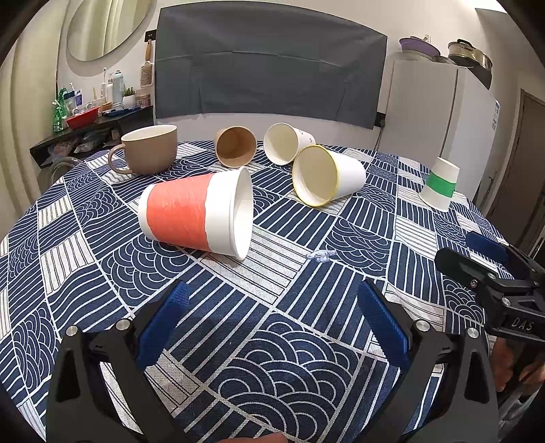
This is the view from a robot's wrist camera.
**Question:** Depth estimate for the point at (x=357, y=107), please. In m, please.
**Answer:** Estimated at 0.936 metres.

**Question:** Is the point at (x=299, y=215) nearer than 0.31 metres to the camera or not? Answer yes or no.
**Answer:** yes

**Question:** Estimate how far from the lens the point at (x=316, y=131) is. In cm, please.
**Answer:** Depth: 99.2 centimetres.

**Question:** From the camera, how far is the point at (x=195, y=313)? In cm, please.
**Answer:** 13.1 centimetres.

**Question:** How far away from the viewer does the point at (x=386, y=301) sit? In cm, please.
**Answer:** That's 8.4 centimetres.

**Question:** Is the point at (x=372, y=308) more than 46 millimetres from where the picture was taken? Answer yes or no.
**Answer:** yes

